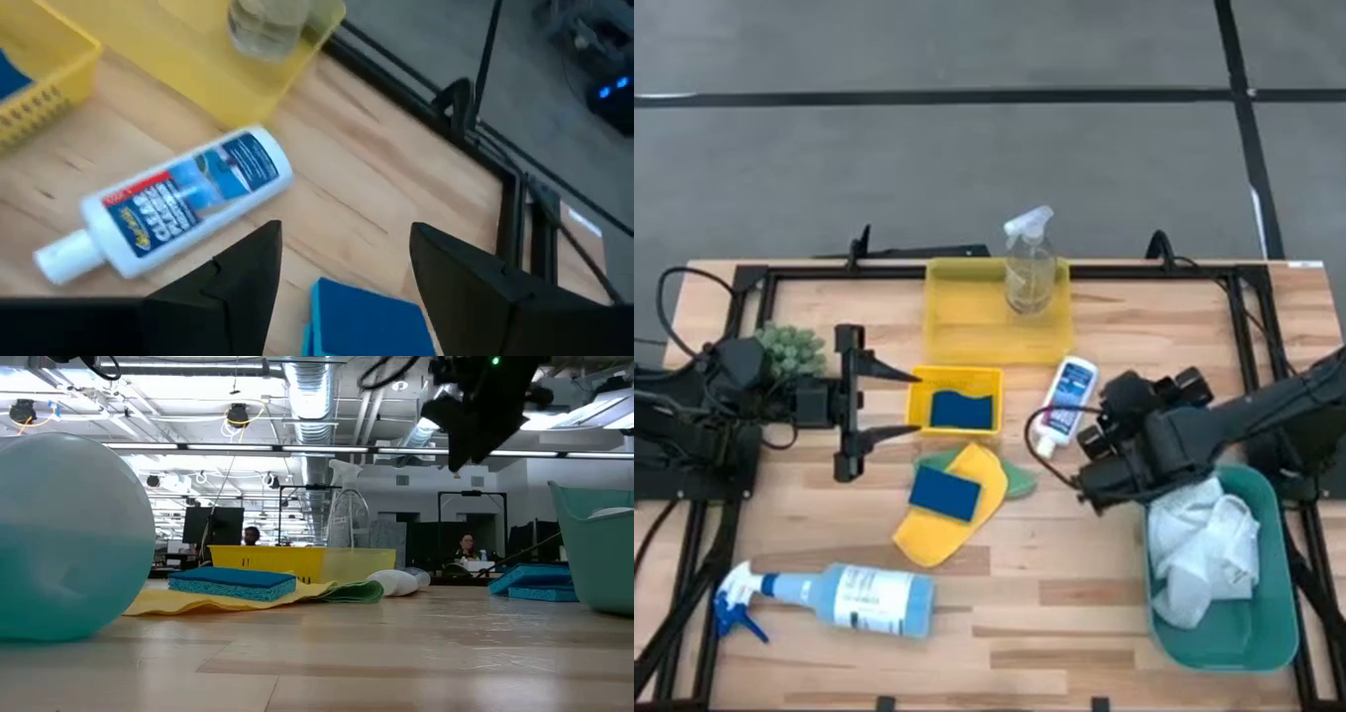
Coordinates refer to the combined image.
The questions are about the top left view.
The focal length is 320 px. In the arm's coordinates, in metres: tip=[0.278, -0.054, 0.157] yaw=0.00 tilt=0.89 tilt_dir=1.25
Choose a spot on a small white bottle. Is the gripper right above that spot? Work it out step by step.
Small white bottle: at (183, 200)
Where the gripper would land: (248, 297)
Error right in the image ≈ -0.060 m
Error up in the image ≈ 0.059 m
Image right, in the arm's axes = (cos(yaw), sin(yaw)) = (cos(0.00), sin(0.00)) = (1.000, 0.000)
Image up, in the arm's axes = (-sin(yaw), cos(yaw)) = (0.000, 1.000)
Move = error right × image right + error up × image up = -0.060 × (1.000, 0.000) + 0.059 × (0.000, 1.000) = (-0.060, 0.059) m
New position = tip + move = (0.278, -0.054) + (-0.060, 0.059) = (0.218, 0.005) m
Distance to move = √((-0.060)² + 0.059²) = 0.084 m
Lined up (within 0.02 m)? 0.084 ≥ 0.02, so no
